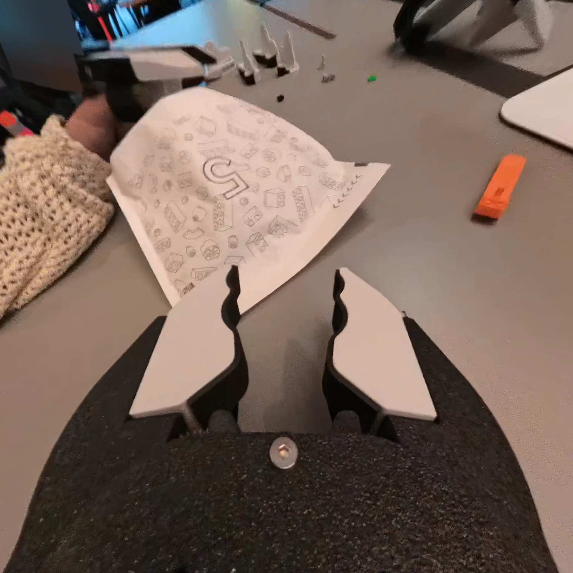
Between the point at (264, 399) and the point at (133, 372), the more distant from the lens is the point at (264, 399).
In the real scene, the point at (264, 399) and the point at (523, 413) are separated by 0.14 meters, point to point.
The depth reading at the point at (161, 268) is 0.21 meters.
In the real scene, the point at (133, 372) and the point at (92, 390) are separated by 0.01 meters, point to point.
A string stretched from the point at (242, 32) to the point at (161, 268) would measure 0.84 meters.
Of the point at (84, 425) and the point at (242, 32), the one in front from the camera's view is the point at (84, 425).
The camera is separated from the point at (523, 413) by 0.12 meters.
